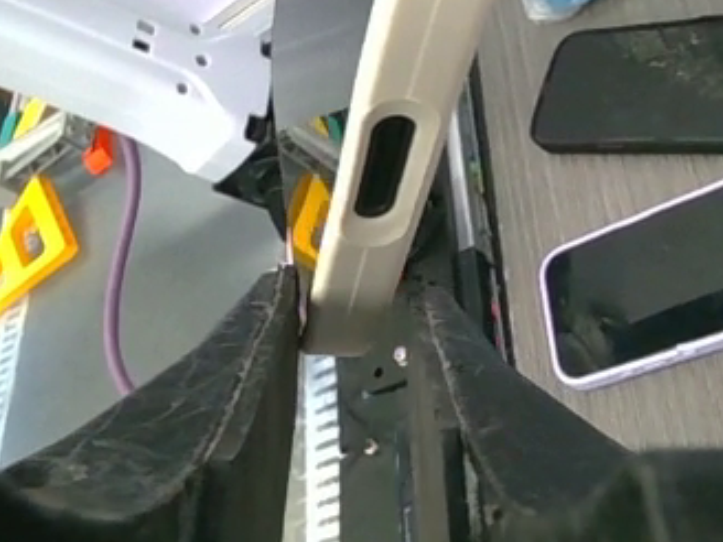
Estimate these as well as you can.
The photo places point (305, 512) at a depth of 55.1 centimeters.
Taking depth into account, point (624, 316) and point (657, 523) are 43.5 centimeters apart.
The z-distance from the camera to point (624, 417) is 44.6 centimeters.
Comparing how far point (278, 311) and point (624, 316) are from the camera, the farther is point (624, 316).
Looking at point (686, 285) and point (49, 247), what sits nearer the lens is point (686, 285).
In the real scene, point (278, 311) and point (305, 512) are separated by 44.7 centimeters, point to point.
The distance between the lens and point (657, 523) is 3.5 centimeters.
